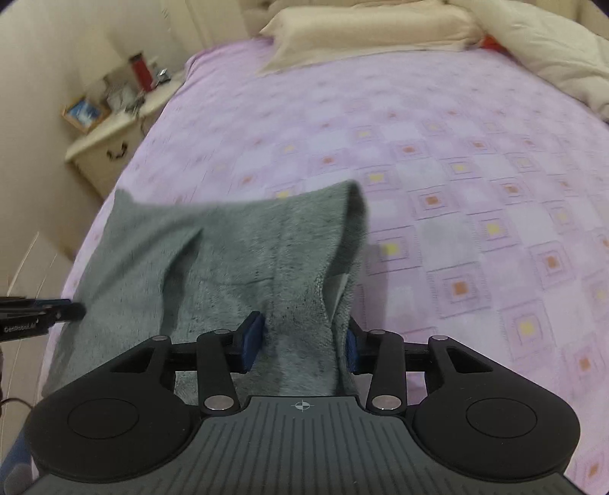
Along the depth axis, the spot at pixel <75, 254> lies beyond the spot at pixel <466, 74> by 45.0 centimeters.
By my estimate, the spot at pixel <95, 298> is 19.7 centimeters from the camera.
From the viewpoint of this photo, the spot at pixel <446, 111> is 30.6 centimeters away.
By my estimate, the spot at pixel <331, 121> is 33.4 centimeters from the camera.
